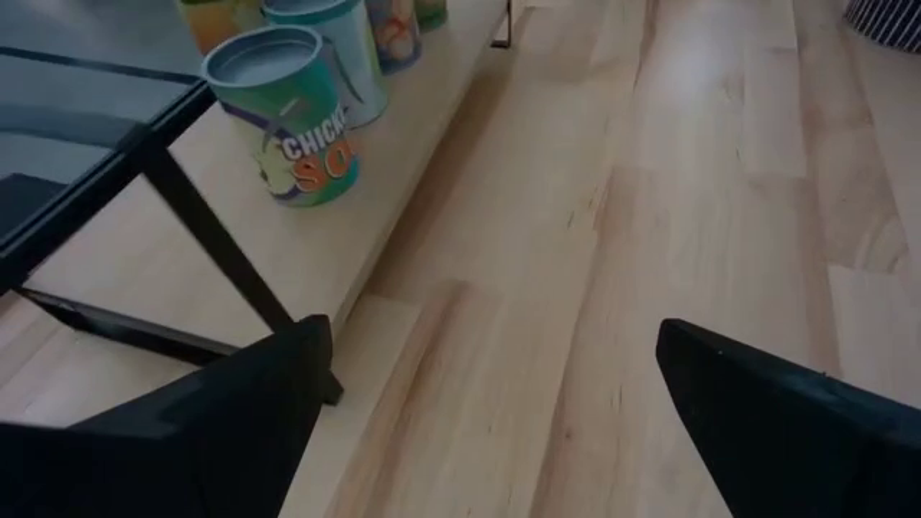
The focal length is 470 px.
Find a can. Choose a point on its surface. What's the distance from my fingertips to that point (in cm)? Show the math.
Where the fingertips would meet: pixel (506, 346), depth ≈ 11.0 cm
Can: pixel (266, 74), depth ≈ 25.0 cm
Ahead = object depth - fingertip depth = 25.0 - 11.0 = 14.0 cm
Right of the fingertips ≈ -11.6 cm
Down from the fingertips ≈ -12.2 cm
Distance = √(ahead² + right² + down²) = √(14.0² + (-11.6)² + (-12.2)²) = 21.9 cm
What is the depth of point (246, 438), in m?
0.07
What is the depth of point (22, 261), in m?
0.33
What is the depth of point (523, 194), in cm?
33.9
